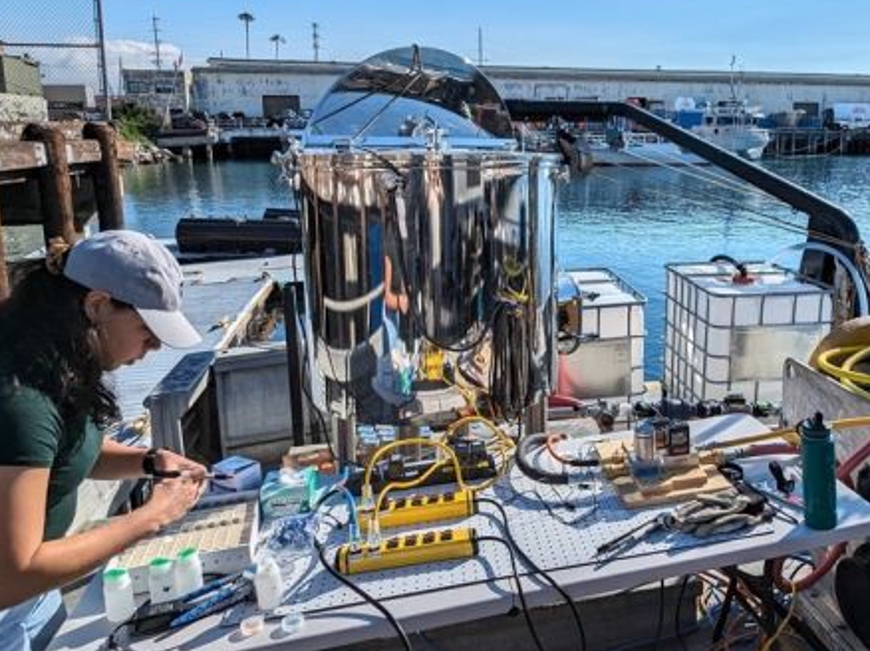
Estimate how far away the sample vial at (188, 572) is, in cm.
193.8
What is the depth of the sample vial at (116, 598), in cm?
186.1
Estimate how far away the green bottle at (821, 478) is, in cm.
213.9
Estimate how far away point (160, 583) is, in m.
1.905
